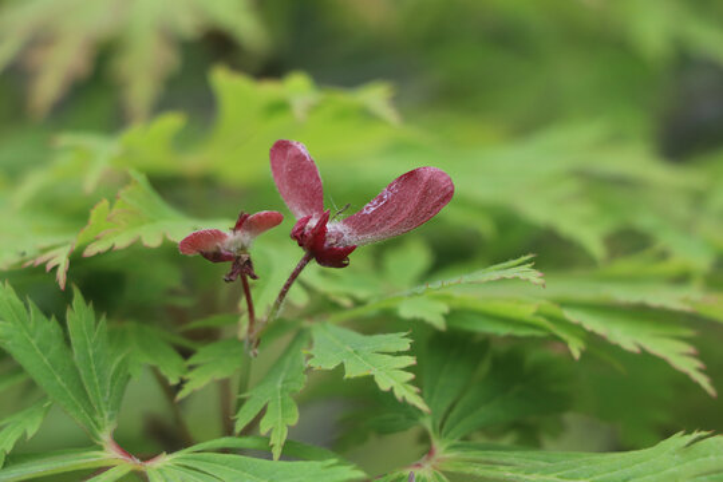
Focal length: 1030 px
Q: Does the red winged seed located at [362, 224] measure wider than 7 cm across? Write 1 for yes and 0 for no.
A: 0
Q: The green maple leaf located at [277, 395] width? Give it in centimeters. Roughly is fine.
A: about 1 cm
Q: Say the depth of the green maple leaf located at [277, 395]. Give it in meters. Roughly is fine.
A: about 0.22 m
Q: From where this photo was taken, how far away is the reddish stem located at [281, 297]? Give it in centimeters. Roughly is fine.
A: about 22 cm
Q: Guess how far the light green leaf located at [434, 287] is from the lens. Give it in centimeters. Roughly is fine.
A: about 23 cm
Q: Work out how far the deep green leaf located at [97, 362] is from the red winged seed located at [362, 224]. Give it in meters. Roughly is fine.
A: about 0.07 m
